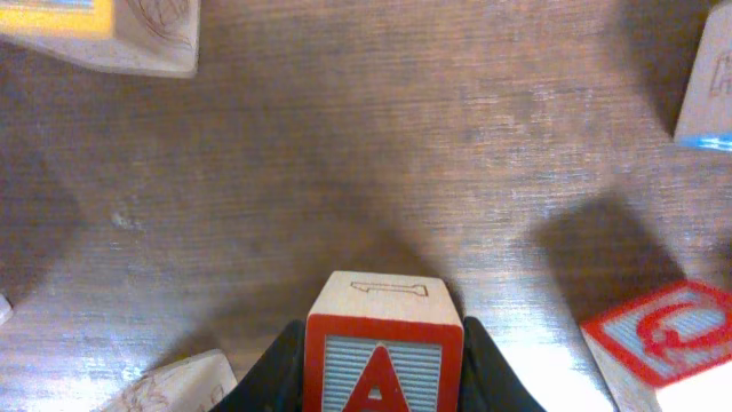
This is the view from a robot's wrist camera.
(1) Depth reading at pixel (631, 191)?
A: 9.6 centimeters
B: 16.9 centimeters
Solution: A
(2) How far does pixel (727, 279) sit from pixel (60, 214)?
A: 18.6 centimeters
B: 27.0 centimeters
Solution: A
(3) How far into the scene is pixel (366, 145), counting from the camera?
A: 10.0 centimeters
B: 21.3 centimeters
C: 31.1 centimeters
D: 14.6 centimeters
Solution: A
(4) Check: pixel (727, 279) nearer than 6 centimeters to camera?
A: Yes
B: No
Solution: B
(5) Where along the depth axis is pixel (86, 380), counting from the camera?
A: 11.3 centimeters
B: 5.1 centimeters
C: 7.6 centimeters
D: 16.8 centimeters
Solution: A
